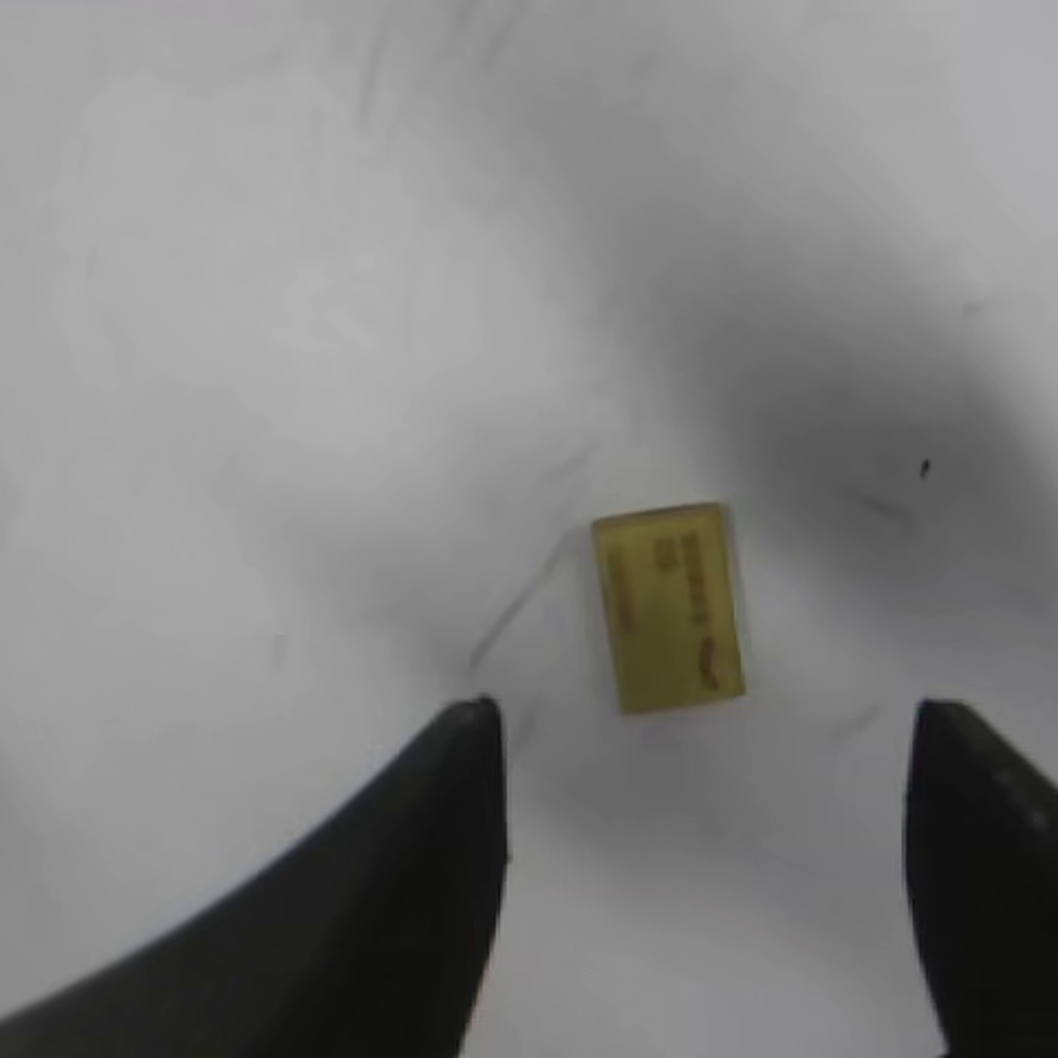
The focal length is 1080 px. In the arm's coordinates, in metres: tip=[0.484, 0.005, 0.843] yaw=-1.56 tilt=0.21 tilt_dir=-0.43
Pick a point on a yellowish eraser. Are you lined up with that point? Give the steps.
Yellowish eraser: pixel (664, 560)
Where the gripper would land: (663, 602)
Gap right in the image ≈ 0.001 m
Gap up in the image ≈ 0.008 m
Image right, in the arm's axes = (cos(yaw), sin(yaw)) = (cos(-1.56), sin(-1.56)) = (0.011, -1.000)
Image up, in the arm's axes = (-sin(yaw), cos(yaw)) = (1.000, 0.011)
Move = gap right × image right + gap up × image up = 0.001 × (0.011, -1.000) + 0.008 × (1.000, 0.011) = (0.008, -0.001) m
Goal = tip + move = (0.484, 0.005) + (0.008, -0.001) = (0.492, 0.004) m
Length of the move = √(0.008² + (-0.001)²) = 0.008 m
Lined up (within 0.02 m)? 0.008 < 0.02, so yes
